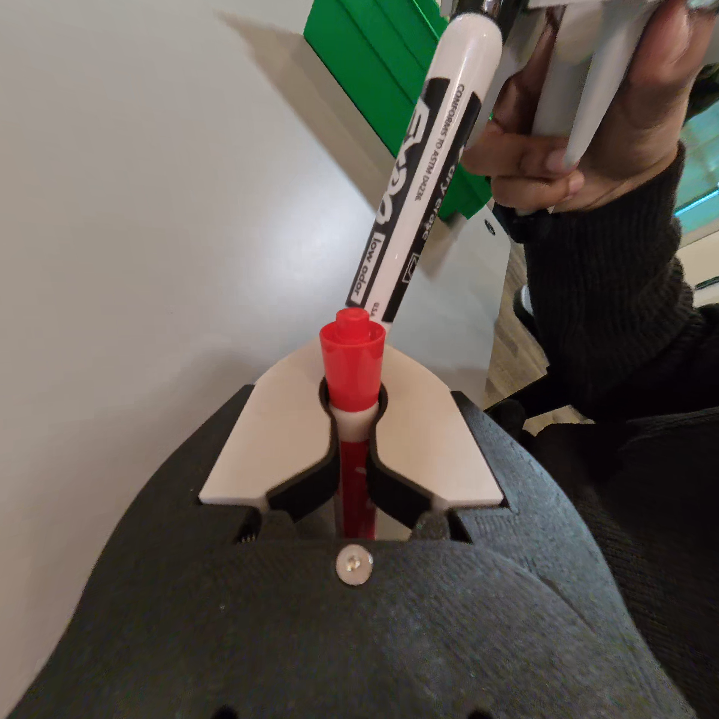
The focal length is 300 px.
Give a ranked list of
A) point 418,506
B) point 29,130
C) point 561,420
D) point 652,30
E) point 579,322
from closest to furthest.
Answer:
point 418,506 < point 652,30 < point 29,130 < point 579,322 < point 561,420

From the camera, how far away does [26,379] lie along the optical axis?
3.97 inches

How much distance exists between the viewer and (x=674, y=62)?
0.104 m

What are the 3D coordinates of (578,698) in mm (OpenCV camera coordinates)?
(27, 42, 38)

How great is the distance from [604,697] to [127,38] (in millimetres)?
327

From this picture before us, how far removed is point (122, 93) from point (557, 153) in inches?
9.12

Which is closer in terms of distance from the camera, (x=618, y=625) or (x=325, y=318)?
(x=618, y=625)

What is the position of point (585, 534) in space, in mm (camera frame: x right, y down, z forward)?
(44, 34, 58)

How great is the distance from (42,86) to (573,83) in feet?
0.796

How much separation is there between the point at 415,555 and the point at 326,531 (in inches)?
4.29

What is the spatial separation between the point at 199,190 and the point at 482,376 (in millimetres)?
283

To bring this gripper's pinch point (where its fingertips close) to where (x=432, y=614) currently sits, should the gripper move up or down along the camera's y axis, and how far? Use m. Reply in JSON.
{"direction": "down", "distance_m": 0.047}

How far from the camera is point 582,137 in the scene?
10.8 centimetres

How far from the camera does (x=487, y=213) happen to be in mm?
567

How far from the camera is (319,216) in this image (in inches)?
9.34

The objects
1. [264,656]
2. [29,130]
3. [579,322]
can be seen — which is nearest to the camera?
[264,656]

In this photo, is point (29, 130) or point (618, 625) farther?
point (29, 130)

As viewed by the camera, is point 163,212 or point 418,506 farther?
point 163,212

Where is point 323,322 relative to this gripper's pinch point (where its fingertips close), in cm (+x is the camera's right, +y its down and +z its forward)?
(-2.2, -1.5, 5.3)

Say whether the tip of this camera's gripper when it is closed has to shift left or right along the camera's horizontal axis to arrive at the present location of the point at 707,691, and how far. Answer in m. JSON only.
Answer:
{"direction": "right", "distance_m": 0.173}

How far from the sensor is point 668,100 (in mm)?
123

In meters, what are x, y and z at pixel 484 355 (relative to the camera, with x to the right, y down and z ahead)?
(0.137, -0.005, 0.331)

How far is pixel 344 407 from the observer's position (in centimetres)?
8.9

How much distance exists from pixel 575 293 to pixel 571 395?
6.14 inches

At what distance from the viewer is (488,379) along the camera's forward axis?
6.137 feet

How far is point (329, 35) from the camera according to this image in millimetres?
332

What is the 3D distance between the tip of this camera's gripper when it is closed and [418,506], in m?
0.089
